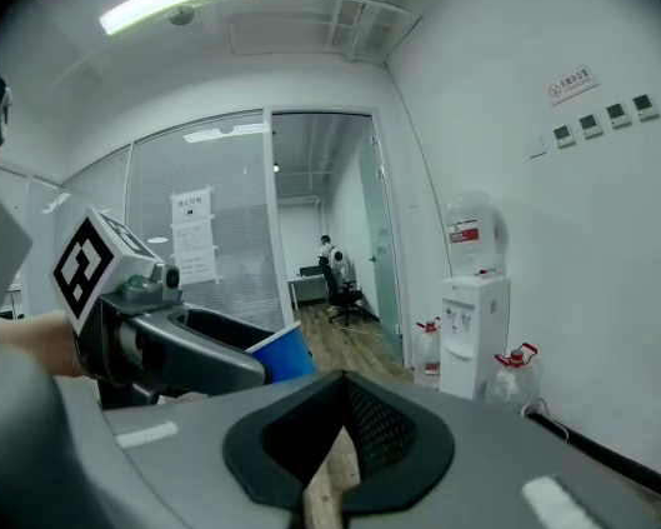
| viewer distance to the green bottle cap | Not in the image. |
| real distance the dispenser near (x=472, y=328) to the spot at pixel (x=347, y=183) | 306.0 cm. |
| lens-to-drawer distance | No drawer in view. |
| the spot at pixel (x=450, y=299) camera depth | 92.1 cm. |
| measured distance the spot at pixel (x=465, y=175) to the spot at pixel (x=324, y=274) | 261.2 cm. |
